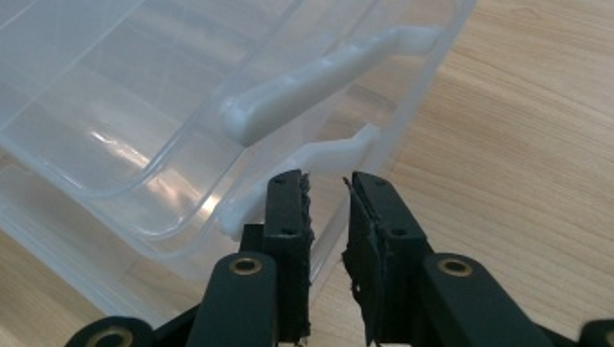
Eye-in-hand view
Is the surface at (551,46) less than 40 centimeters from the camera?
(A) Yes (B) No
(A) Yes
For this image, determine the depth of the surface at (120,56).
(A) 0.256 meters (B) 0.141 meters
(A) 0.256 meters
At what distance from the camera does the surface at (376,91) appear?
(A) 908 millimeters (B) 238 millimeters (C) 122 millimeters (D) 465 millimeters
(B) 238 millimeters
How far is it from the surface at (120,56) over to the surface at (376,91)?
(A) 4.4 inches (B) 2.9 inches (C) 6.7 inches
(C) 6.7 inches
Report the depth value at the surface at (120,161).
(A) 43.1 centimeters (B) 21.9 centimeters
(B) 21.9 centimeters
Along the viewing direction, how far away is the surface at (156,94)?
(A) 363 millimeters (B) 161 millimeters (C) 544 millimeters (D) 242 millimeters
(D) 242 millimeters
